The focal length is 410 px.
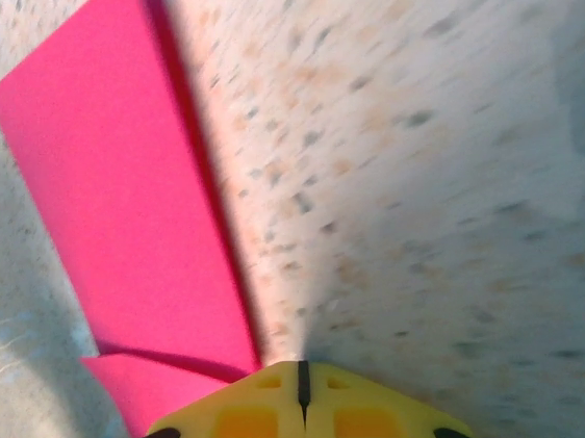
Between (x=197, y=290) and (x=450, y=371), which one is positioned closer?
(x=450, y=371)

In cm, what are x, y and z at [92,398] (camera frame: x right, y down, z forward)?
(-9.5, 8.6, 19.1)

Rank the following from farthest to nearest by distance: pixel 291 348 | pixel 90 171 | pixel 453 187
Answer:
pixel 90 171
pixel 291 348
pixel 453 187

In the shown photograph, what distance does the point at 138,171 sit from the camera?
0.361ft

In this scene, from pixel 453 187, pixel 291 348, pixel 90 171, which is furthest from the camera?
pixel 90 171

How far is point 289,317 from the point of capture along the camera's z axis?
93 millimetres

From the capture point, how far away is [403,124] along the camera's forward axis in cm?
6.5

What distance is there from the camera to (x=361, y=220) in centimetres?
7.4

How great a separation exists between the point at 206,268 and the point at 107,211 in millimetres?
45

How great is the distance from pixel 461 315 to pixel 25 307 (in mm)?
230

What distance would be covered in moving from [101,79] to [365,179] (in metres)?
0.079

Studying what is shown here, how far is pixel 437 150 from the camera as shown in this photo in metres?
0.063

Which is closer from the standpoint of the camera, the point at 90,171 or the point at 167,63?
the point at 167,63

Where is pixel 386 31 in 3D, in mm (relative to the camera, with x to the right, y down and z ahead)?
(14, -29, 63)

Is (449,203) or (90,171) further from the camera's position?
(90,171)

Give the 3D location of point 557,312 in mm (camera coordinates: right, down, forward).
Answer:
(38, 14, 57)

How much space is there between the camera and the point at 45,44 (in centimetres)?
12.0

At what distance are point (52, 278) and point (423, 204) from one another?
172mm

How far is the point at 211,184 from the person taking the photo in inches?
3.83

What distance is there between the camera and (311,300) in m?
0.087

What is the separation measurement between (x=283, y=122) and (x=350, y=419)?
5.6 cm

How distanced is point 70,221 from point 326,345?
0.106 m

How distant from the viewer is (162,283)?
11.8 cm
